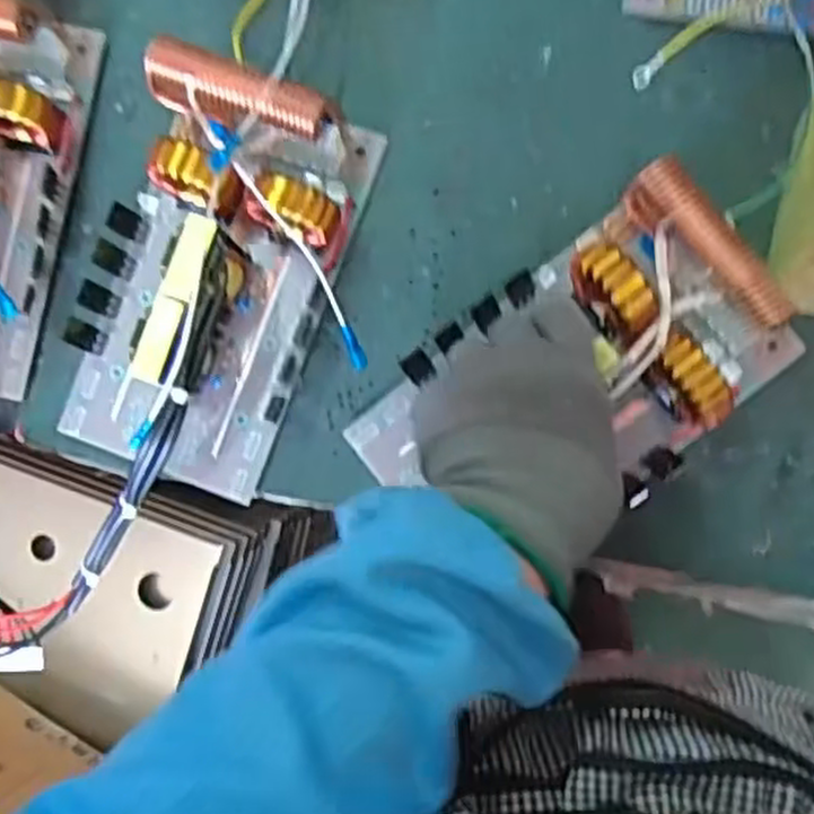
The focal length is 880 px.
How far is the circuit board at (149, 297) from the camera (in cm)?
49.0
